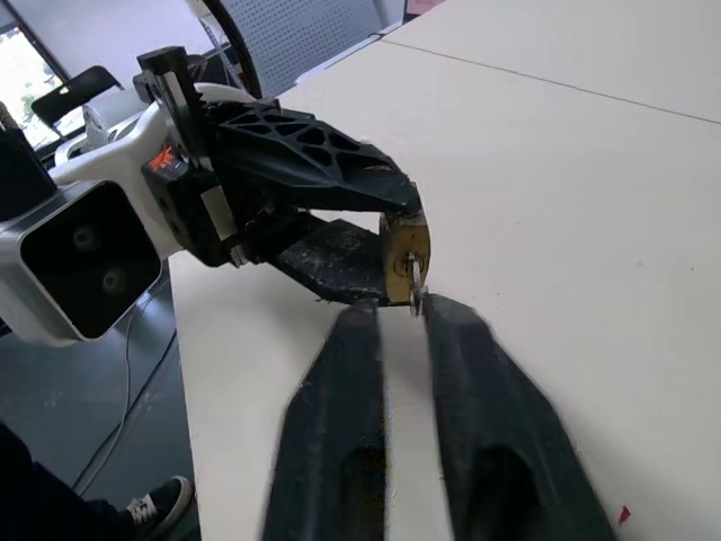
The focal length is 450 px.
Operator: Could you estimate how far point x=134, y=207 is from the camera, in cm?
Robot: Point x=134, y=207 sits about 15.3 centimetres away.
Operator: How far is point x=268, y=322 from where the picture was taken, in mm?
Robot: It's 306 millimetres away.
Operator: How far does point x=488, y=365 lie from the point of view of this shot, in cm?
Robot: About 7.0 centimetres from the camera.
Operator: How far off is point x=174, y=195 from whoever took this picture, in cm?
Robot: Roughly 14.1 centimetres from the viewpoint.
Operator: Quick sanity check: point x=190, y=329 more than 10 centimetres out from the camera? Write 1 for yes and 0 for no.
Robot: 1
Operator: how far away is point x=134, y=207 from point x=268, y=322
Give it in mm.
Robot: Roughly 164 millimetres in a straight line.
